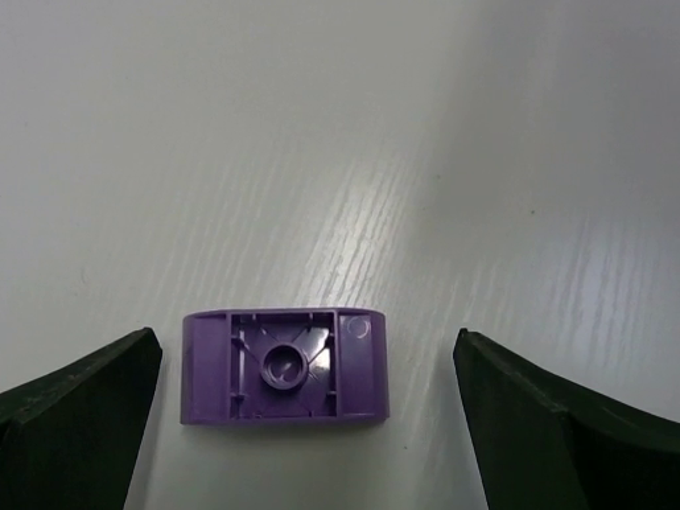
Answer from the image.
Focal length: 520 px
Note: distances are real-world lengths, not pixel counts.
The distance separating the point at (493, 227) and the point at (547, 468) is roughly 10.1cm.
The distance separating the point at (168, 167) and the point at (38, 103) is roughly 5.2cm.
The distance separating the point at (664, 204) and the point at (182, 328) is roughly 16.9cm.
The estimated depth of the point at (1, 165) from the camera is 17.2cm.
Seen from the camera, the point at (547, 468) lies at a depth of 8.9cm.
The estimated depth of the point at (493, 227) from the camera is 17.7cm.
The camera is separated from the point at (182, 328) by 15.2cm.
